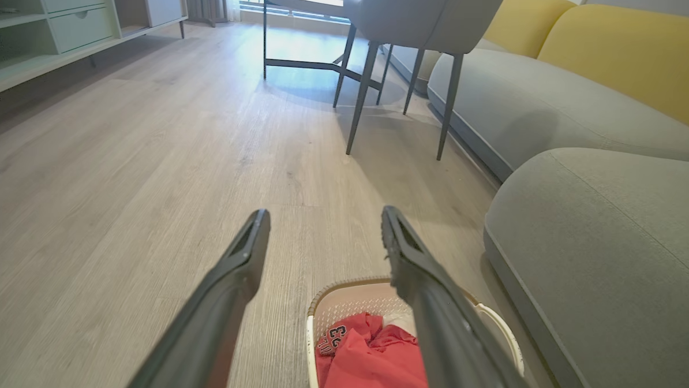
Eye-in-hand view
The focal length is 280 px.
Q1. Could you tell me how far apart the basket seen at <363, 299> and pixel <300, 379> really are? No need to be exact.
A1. About 171 mm, straight-line.

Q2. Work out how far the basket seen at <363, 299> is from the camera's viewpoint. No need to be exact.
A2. That's 515 mm.

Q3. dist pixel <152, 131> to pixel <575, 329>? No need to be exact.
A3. Around 1342 mm.

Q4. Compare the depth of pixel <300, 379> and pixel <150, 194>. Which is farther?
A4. That's pixel <150, 194>.

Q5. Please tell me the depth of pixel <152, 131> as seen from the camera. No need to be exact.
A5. 1041 mm or so.

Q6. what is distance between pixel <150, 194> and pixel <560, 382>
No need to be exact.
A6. About 1034 mm apart.

